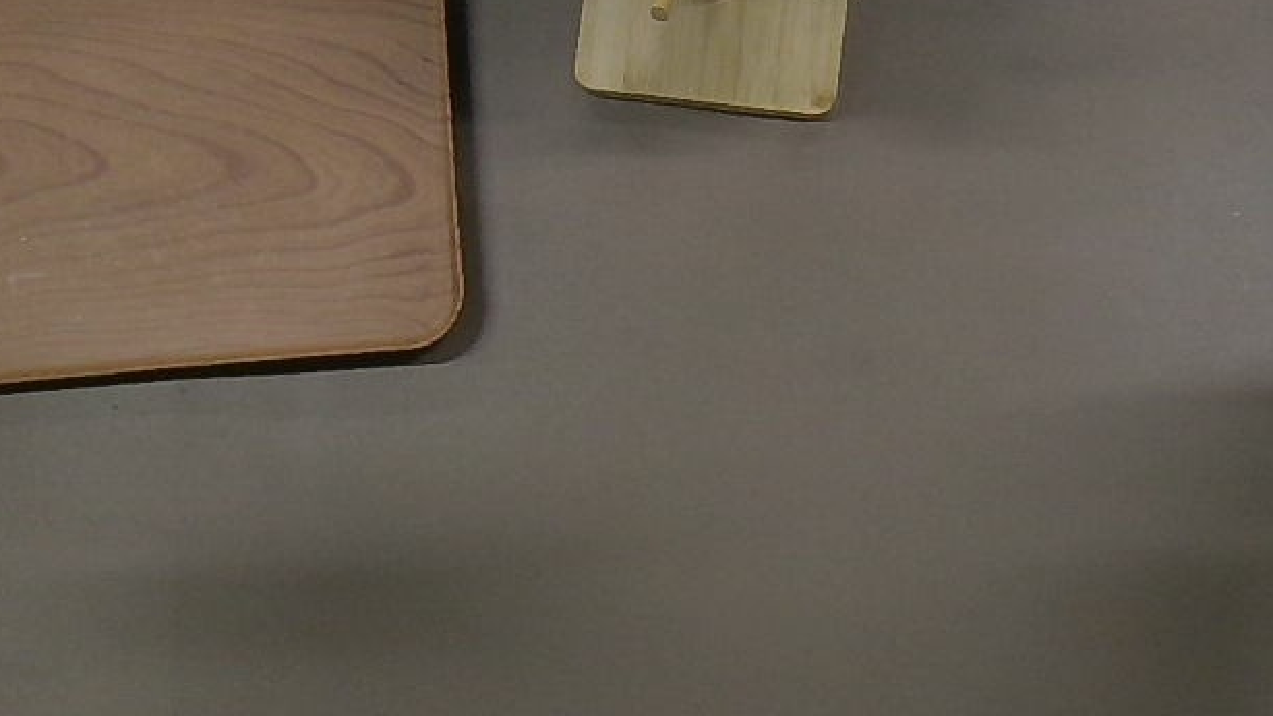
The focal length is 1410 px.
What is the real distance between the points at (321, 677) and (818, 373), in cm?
34.7
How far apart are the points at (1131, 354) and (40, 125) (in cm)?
67.8
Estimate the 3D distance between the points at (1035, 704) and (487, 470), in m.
0.36
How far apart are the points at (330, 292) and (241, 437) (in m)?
0.10
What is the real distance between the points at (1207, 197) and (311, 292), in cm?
54.9
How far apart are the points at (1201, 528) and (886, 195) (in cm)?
27.8
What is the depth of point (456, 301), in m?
0.85
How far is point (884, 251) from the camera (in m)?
0.86
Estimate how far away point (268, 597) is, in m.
0.84
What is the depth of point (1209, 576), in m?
0.85
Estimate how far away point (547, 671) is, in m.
0.84
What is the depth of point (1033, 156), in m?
0.87
